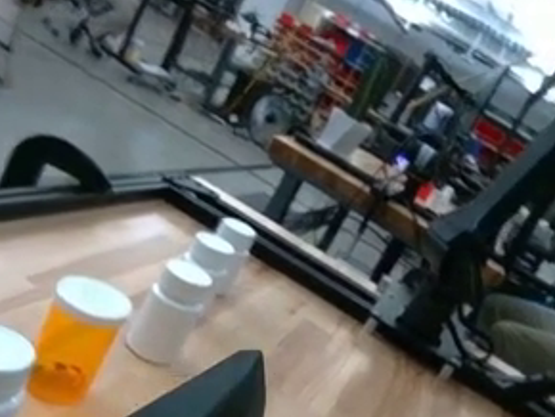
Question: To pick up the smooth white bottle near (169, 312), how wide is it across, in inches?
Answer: 1.5

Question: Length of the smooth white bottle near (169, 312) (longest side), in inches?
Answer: 3.1

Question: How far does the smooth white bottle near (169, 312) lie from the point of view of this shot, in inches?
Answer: 17.5

